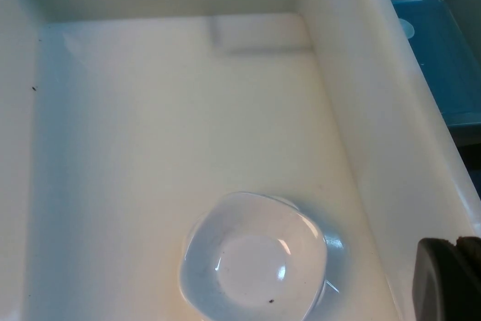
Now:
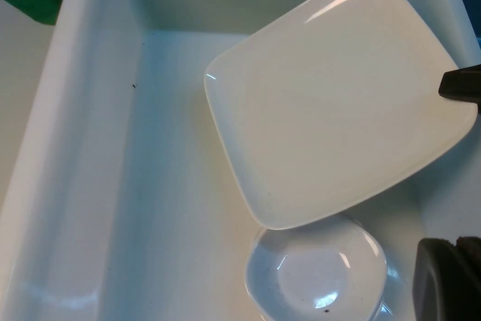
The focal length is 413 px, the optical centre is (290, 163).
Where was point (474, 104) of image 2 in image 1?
moved
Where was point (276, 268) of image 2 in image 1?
[214, 267]
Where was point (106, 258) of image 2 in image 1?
[23, 285]
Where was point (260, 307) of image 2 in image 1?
[199, 310]
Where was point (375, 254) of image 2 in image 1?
[315, 235]
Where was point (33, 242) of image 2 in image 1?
out of view
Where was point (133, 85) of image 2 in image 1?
[33, 88]
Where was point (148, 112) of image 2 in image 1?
[53, 117]
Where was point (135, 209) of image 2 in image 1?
[50, 226]
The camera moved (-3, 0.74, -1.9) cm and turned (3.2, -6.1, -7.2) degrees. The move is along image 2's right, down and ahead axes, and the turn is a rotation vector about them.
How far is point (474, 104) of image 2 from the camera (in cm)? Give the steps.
Match in image 1: it moved, so can't triangulate
Estimated depth: about 32.5 cm
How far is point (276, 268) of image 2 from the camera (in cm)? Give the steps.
Match in image 1: (214, 267)
Lens distortion: small
Without the rotation = (214, 267) rotated by (-3.2, 6.1, 7.2) degrees = (244, 282)
Disparity in x = 244 - 276 = -32 px
Pixels from centre = 244 - 290 = -46 px
Depth = (focal length * move right - pixels from centre * move ahead) / disparity = (413 * (-3) - (-46) * (-1.9)) / (-32) = (-1239 - 87.4) / (-32) = -1326.4 / (-32) = 41.5 cm
